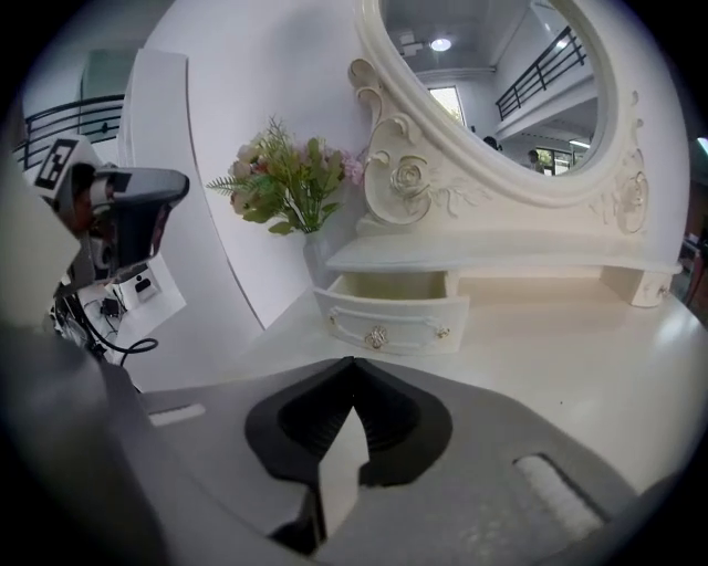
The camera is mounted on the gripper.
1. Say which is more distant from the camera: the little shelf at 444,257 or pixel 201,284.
pixel 201,284
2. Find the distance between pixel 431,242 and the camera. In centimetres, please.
23.7 centimetres
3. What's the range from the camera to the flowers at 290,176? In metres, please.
0.243 metres
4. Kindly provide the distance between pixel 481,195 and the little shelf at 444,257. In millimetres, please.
153 millimetres
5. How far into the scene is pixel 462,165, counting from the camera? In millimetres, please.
201 millimetres
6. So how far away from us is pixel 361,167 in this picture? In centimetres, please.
25.8 centimetres
